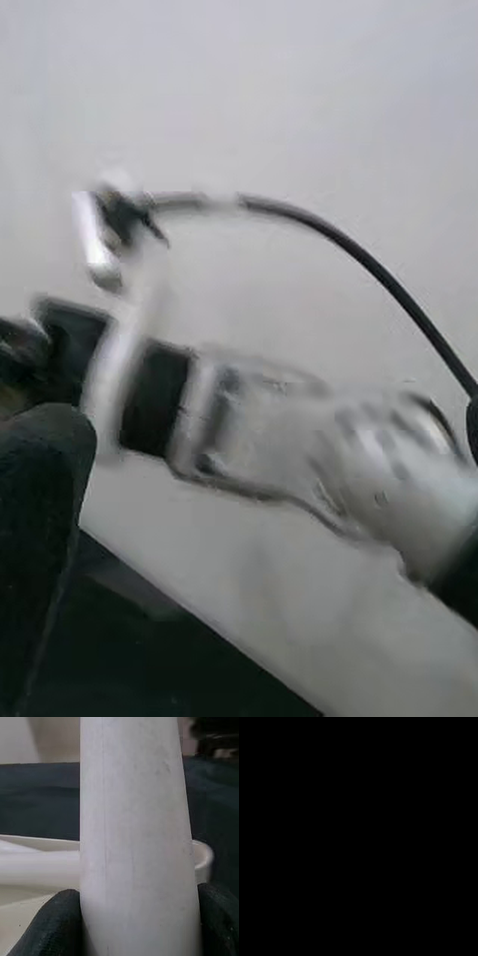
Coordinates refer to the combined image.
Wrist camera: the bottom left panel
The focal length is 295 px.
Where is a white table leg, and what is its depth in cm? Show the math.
Pixel: (135, 838)
Edges: (81, 868), (193, 868)
Size in pixels = 193 − 81 = 112 px
Real size ≈ 3.2 cm
Depth = focal length × real size / size in pixels = 295 × 3.2 / 112 = 8.4 cm
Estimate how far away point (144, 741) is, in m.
0.084
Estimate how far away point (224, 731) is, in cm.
89.0
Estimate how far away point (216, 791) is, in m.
0.468
